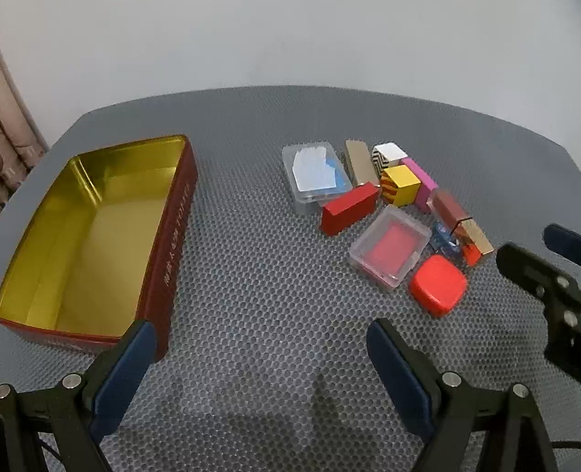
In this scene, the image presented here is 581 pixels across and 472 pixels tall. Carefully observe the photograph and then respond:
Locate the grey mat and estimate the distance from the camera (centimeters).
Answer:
[264, 298], 22.0 centimeters

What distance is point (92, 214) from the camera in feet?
0.93

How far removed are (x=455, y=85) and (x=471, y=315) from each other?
0.43 metres

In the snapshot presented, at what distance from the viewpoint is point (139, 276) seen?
0.23 m

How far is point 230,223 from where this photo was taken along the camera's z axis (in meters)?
0.27

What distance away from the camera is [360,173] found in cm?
28.6

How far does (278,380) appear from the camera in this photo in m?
0.18

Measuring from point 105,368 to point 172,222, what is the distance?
0.17m

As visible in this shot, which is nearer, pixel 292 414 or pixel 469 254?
pixel 292 414

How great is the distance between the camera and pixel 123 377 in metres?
0.07

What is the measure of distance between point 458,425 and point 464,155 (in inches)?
15.41

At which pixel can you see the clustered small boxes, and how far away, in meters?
(402, 186), 0.257 meters

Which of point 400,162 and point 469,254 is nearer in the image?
point 469,254

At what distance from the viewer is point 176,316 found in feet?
0.69

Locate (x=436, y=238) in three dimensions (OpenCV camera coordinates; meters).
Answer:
(0.138, 0.002, 0.241)

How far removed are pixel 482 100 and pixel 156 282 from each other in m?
0.61

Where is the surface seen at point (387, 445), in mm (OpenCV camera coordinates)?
(72, 143, 147)

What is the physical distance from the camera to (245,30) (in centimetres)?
38.8

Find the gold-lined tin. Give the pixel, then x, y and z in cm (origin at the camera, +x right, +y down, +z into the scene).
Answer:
[90,233], at (-22.7, -0.4, 26.4)
